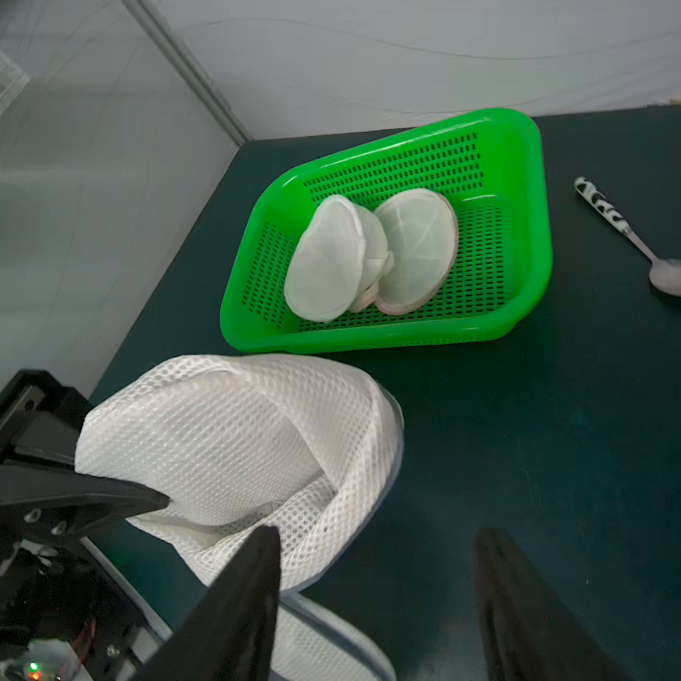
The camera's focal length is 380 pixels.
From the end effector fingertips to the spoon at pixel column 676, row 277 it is 40.9 centimeters.
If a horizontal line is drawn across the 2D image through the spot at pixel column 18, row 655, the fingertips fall above it.
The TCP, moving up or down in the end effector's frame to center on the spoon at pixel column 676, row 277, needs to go 3.3 centimeters down.
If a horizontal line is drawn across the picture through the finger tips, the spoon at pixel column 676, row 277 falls above it.
